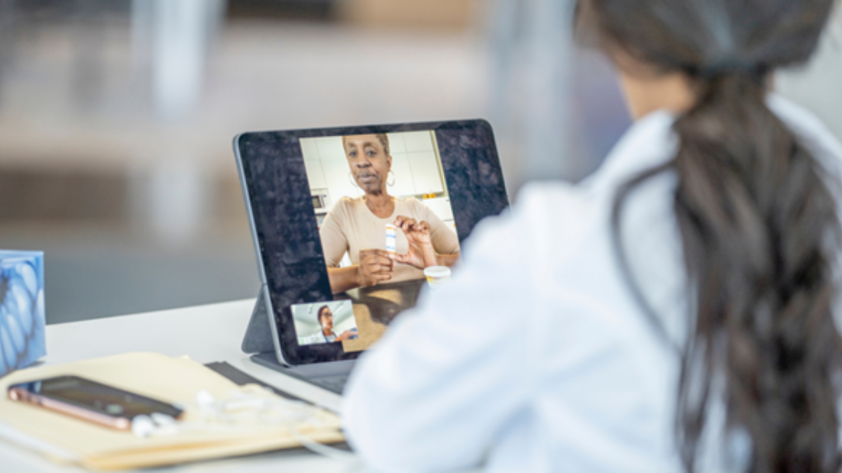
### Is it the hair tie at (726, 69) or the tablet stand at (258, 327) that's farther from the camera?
the tablet stand

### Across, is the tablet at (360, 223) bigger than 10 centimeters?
yes

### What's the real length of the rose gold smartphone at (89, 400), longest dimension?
about 13.3 centimeters

